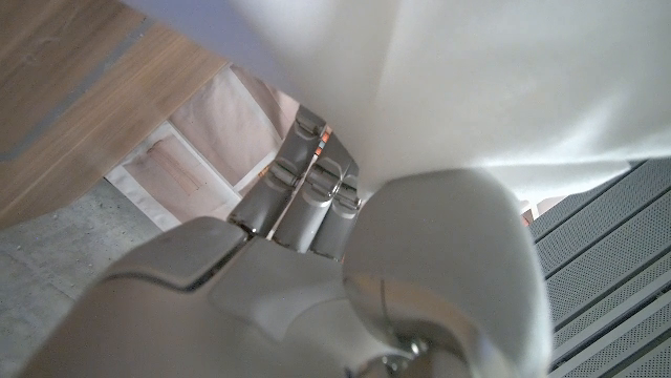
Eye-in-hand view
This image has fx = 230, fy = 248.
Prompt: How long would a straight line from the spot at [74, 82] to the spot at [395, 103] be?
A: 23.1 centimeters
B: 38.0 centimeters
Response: B

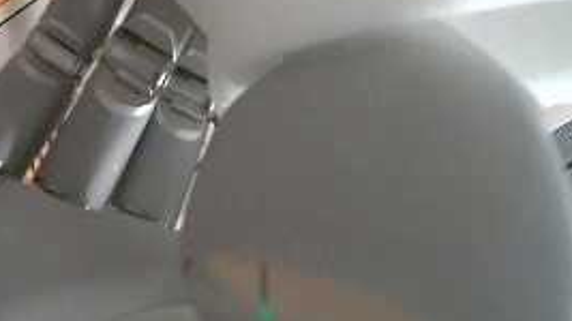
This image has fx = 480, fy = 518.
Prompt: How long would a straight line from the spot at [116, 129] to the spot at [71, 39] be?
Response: 2.1 centimeters

